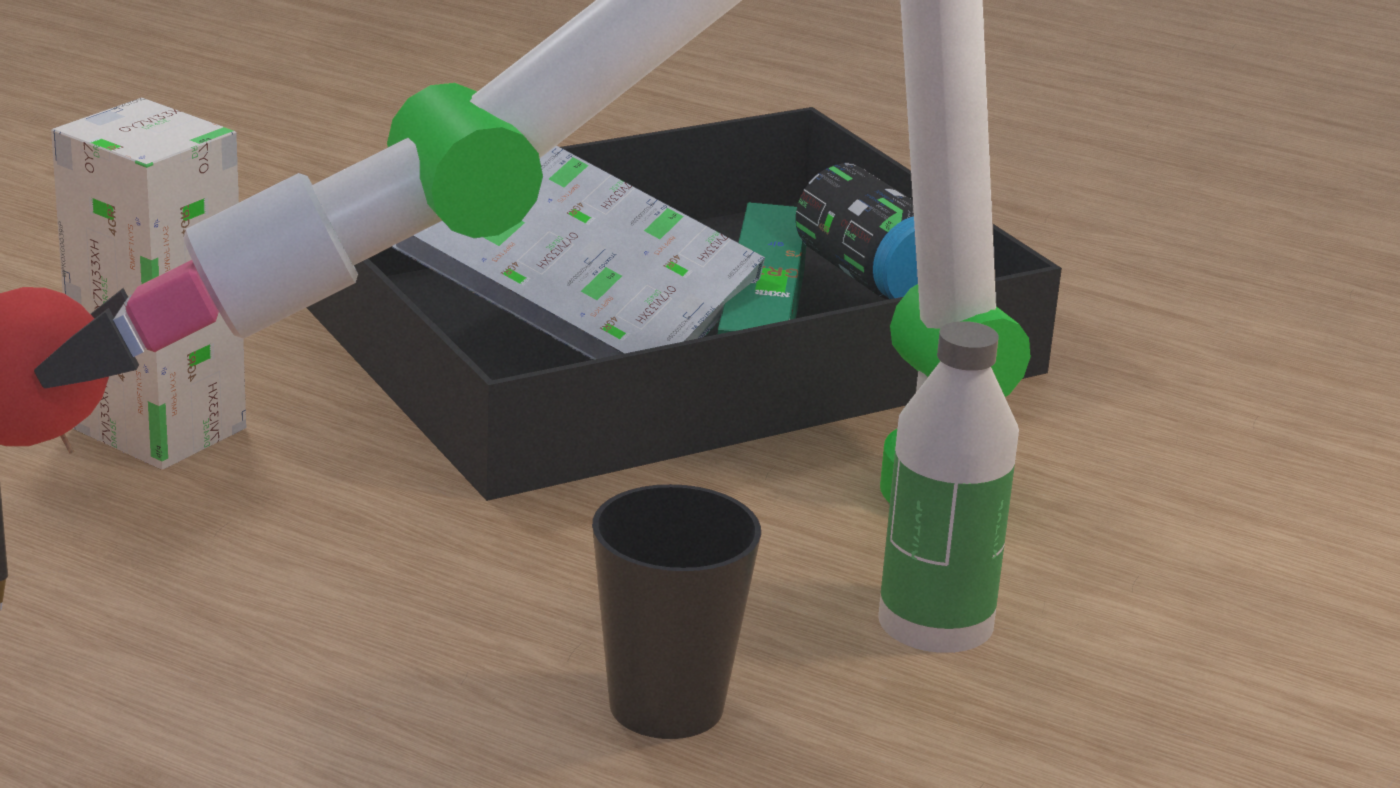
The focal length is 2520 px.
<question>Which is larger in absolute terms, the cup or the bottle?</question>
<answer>The bottle.</answer>
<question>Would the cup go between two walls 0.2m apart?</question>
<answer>Yes.</answer>
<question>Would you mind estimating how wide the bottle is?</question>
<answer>0.06m.</answer>
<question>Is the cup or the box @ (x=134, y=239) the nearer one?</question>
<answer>The cup.</answer>
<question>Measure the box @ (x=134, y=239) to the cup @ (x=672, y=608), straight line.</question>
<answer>0.40m.</answer>
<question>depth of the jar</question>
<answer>1.60m.</answer>
